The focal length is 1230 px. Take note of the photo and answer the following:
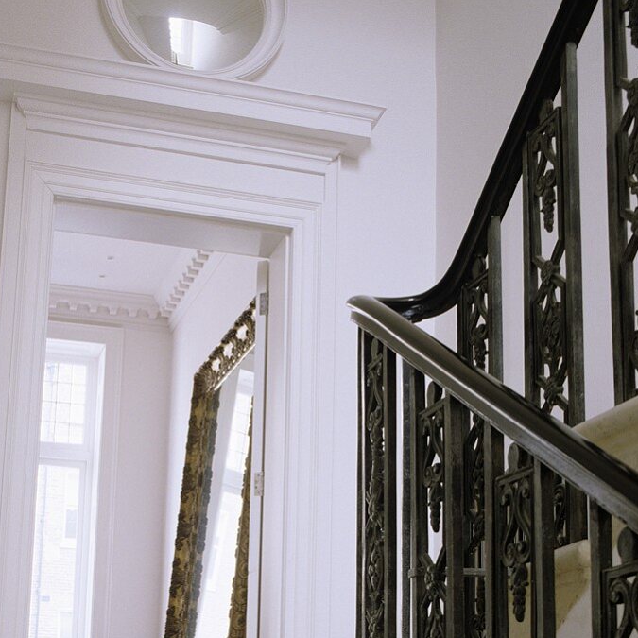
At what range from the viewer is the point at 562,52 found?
267 cm

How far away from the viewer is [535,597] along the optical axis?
188 cm

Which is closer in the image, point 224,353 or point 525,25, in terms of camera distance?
point 525,25

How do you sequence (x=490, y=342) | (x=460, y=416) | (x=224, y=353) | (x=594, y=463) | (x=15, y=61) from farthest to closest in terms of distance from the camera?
1. (x=224, y=353)
2. (x=15, y=61)
3. (x=490, y=342)
4. (x=460, y=416)
5. (x=594, y=463)

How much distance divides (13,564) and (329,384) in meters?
1.39

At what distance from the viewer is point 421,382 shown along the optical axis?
8.31 ft

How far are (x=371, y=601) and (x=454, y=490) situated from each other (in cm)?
54

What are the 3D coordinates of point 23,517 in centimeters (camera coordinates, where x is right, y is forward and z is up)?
(-106, 435, -71)

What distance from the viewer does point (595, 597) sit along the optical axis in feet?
5.57

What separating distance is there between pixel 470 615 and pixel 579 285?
0.71 meters

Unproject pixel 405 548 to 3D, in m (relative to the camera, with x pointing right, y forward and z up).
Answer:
(0.18, 2.51, -0.47)

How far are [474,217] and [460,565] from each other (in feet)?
3.46

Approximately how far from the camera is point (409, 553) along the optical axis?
8.13 ft

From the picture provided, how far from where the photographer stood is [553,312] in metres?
2.68

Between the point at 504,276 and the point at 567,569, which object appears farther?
the point at 504,276

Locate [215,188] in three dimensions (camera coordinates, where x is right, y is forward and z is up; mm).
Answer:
(-413, 4874, 517)

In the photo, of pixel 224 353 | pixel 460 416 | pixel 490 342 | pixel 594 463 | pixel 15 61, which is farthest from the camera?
pixel 224 353

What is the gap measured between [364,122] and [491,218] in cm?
221

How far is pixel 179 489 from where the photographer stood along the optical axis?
8776mm

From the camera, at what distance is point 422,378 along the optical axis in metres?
2.53

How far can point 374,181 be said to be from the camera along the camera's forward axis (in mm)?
5159

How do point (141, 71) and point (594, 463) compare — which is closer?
point (594, 463)

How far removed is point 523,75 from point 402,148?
742 mm
